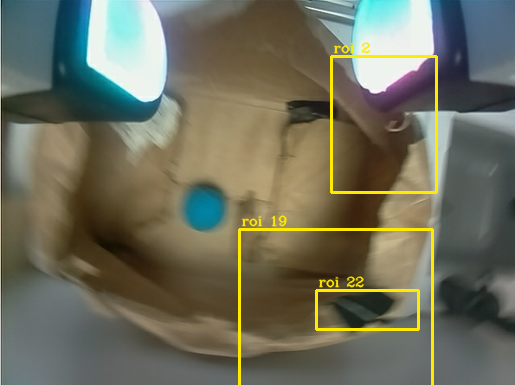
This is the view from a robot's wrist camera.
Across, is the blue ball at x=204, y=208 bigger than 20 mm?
yep
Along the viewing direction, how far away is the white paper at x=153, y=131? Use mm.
246
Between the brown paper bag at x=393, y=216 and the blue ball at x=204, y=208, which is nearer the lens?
brown paper bag
